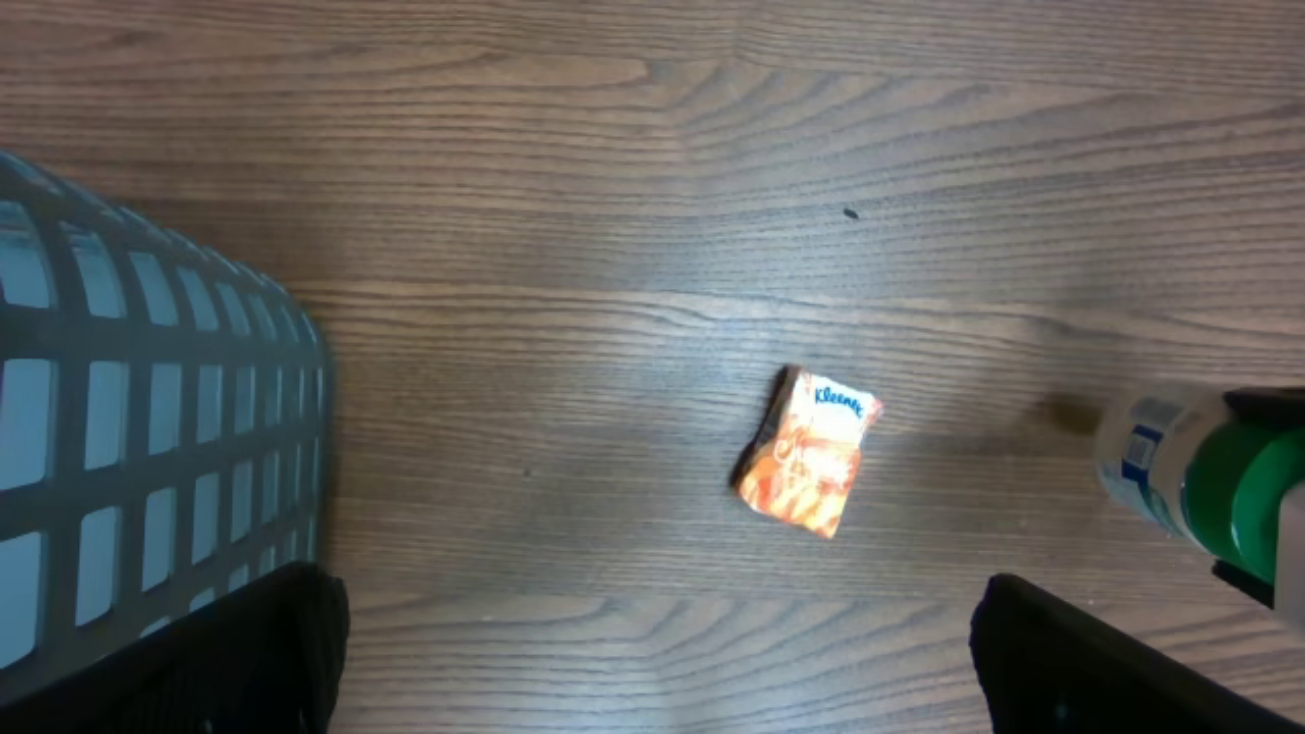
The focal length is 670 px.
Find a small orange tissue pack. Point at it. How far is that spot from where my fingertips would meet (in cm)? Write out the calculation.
Where the fingertips would meet: pixel (648, 603), depth ≈ 9.5 cm
Small orange tissue pack: pixel (804, 457), depth ≈ 32.4 cm
Forward = object depth - fingertip depth = 32.4 - 9.5 = 22.9 cm
Right of the fingertips ≈ 7.4 cm
Down from the fingertips ≈ 1.0 cm
Distance = √(forward² + right² + down²) = √(22.9² + 7.4² + 1.0²) = 24.1 cm
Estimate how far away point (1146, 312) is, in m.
0.363
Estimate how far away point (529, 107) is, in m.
0.348
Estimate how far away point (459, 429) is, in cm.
34.8
